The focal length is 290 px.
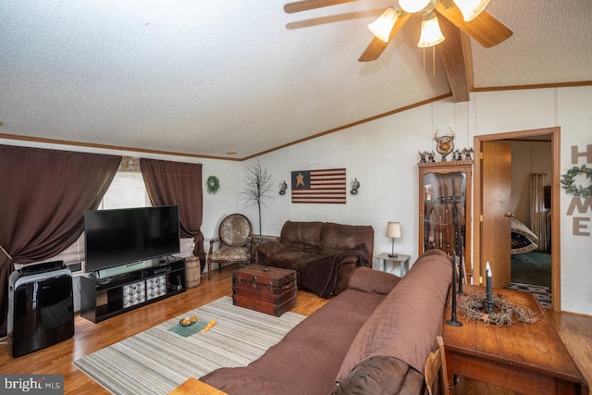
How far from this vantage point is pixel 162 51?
208cm

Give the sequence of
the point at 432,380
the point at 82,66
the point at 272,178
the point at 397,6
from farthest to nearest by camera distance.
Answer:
the point at 272,178
the point at 82,66
the point at 397,6
the point at 432,380

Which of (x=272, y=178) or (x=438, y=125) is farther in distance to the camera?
(x=272, y=178)

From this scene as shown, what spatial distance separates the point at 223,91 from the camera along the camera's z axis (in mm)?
2871

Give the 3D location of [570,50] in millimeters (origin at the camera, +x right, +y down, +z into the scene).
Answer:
(2348, -1259, 2467)

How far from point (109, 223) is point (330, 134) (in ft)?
11.8

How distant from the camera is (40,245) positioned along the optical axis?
3195 mm

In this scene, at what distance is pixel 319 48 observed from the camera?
242 centimetres

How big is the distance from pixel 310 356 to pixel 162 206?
320 centimetres

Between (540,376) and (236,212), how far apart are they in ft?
17.5

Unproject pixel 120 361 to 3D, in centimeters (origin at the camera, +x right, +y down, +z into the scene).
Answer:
(-151, 141, 249)

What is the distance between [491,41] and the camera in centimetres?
163

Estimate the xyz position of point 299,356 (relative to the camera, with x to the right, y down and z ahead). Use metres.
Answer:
(0.02, 0.98, 1.78)

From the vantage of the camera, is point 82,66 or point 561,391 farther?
point 82,66

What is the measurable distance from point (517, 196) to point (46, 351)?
8.94m

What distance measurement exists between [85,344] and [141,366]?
838mm

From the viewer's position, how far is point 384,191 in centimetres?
457

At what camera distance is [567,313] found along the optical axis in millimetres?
3352

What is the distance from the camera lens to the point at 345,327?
2123 mm

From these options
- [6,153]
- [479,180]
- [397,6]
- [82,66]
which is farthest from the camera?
[479,180]

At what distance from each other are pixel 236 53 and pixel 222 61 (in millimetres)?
156

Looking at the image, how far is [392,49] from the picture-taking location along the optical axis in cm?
260
